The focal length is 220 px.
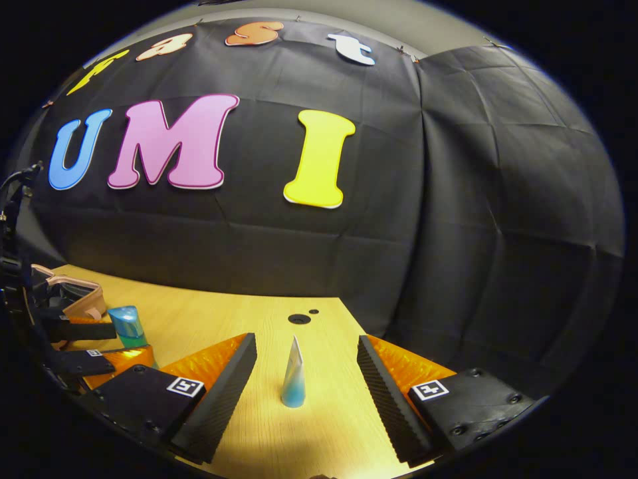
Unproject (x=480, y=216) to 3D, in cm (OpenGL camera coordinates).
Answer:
(46.9, 7.8, -48.5)

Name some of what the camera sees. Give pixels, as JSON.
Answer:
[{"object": "suitcase", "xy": [76, 293]}, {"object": "bottle", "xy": [127, 324]}, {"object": "tube", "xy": [294, 372]}]

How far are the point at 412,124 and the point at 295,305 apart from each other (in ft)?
2.62

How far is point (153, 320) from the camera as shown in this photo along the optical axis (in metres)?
0.33

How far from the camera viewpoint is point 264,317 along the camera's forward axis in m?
0.47

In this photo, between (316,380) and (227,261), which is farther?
(227,261)

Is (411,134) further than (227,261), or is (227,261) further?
(411,134)

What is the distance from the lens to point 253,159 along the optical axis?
47.5cm

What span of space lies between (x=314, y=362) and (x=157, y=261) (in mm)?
514

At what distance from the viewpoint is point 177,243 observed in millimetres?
479

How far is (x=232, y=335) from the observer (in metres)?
0.36

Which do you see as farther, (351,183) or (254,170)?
(351,183)

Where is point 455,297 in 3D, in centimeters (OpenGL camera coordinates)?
(40.3, -18.8, -51.3)

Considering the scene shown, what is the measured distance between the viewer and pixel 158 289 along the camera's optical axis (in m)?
0.49

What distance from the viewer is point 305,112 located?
1.607 ft

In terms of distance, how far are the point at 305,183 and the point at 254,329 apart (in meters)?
0.41

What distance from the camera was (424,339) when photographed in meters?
0.56

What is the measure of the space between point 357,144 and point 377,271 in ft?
1.46
